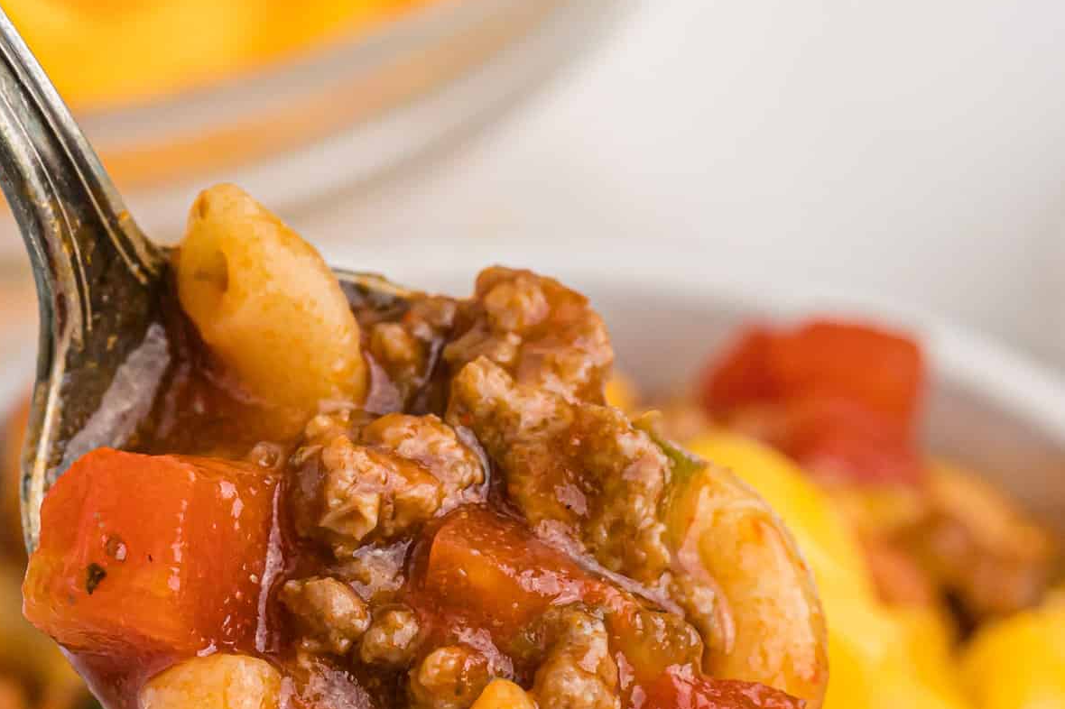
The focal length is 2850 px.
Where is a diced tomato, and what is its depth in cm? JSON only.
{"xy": [529, 586], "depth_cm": 18.3}
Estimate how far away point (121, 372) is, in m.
0.199
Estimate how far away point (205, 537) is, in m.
0.178
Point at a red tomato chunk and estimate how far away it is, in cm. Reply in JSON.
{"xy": [152, 554], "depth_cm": 17.5}
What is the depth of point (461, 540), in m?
0.183
